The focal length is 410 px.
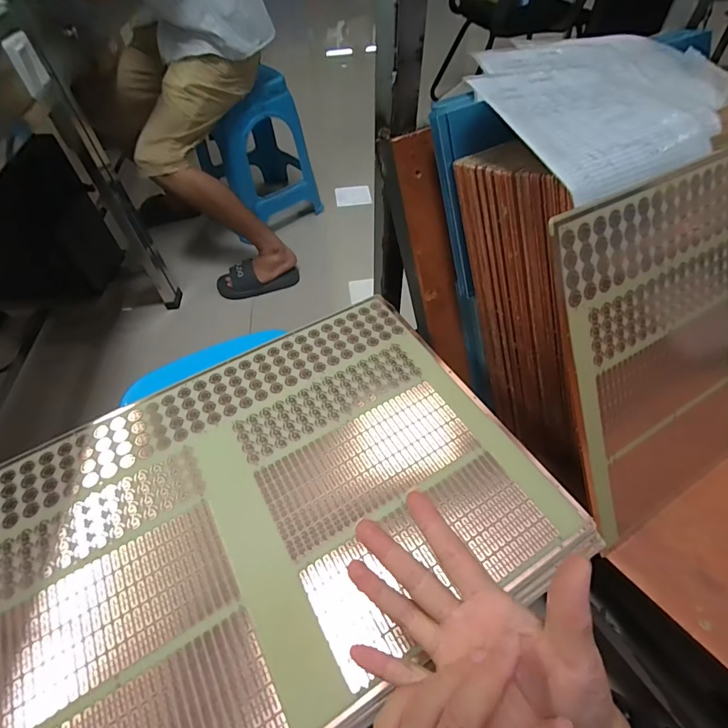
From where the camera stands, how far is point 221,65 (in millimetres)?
1085

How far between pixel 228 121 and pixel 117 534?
1.23 m

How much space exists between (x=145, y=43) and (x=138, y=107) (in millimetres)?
165

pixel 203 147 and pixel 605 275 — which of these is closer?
pixel 605 275

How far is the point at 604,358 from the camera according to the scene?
43.9cm

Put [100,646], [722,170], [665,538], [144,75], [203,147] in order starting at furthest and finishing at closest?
[203,147], [144,75], [665,538], [722,170], [100,646]

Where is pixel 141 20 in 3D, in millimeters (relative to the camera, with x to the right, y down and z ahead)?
(-614, -946, 1127)

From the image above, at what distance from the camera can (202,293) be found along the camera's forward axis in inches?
52.77

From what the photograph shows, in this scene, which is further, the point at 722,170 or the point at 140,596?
the point at 722,170

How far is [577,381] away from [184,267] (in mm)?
1323

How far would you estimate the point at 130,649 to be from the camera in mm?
367

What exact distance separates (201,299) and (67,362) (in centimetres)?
40.6

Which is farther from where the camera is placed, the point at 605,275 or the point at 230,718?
the point at 605,275

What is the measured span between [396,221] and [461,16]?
6.296ft

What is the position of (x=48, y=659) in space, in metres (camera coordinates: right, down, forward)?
(-0.281, 0.263, 0.364)

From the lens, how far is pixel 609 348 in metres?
0.44

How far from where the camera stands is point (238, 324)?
1.29 m

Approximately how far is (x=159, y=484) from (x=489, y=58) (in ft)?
2.11

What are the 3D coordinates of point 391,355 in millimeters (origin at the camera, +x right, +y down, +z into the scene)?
(37, -12, 560)

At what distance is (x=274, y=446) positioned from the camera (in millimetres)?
481

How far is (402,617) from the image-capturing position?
0.815ft

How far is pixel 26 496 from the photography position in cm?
45.8

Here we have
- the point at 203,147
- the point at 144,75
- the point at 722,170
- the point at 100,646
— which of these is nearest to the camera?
the point at 100,646
